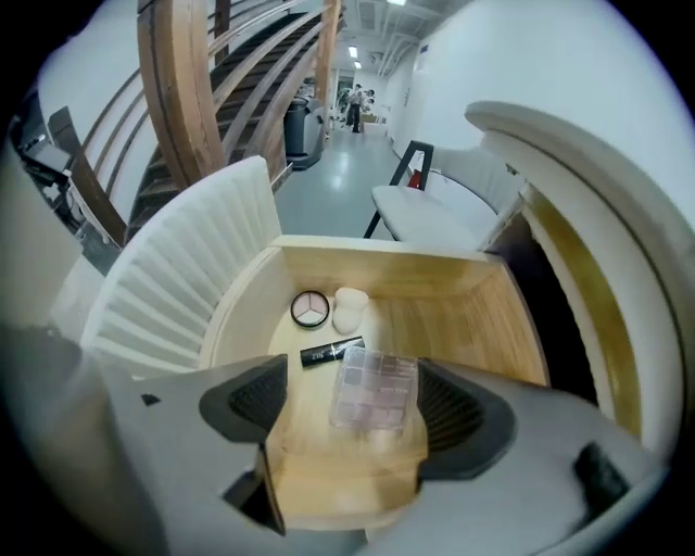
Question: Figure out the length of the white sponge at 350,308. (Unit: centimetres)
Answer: Estimated 5.7cm.

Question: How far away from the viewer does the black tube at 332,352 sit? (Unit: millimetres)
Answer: Estimated at 182mm.

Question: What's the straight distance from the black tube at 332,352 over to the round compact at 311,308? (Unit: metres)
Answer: I get 0.061m.

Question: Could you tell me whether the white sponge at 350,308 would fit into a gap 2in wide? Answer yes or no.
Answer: Yes.

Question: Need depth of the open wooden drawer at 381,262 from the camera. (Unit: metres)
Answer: Roughly 0.168m from the viewpoint.

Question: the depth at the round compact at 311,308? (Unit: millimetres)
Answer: The round compact at 311,308 sits about 206mm away.

